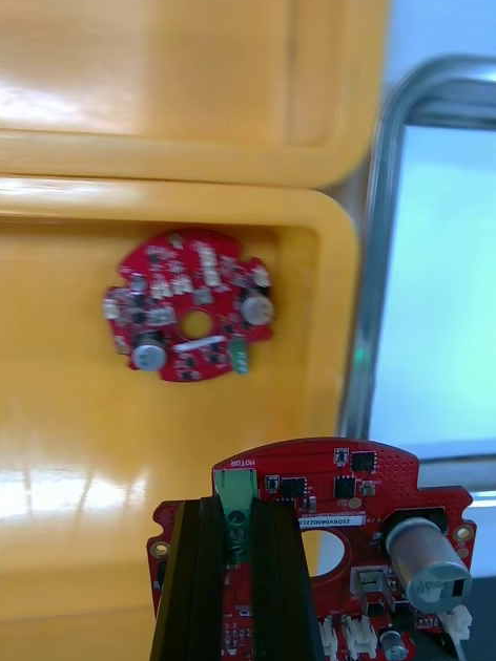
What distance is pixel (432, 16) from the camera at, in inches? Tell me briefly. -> The depth of pixel (432, 16) is 8.4 in.
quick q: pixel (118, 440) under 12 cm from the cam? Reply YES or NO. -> NO
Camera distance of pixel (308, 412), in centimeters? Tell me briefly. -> In camera coordinates, pixel (308, 412) has a depth of 19.4 cm.
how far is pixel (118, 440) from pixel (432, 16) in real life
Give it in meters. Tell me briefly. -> The 3D distance between pixel (432, 16) and pixel (118, 440) comes to 0.297 m.
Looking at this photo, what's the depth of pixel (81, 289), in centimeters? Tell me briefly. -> Pixel (81, 289) sits 22.4 cm from the camera.
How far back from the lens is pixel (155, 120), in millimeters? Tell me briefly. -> The range from the camera to pixel (155, 120) is 206 mm.
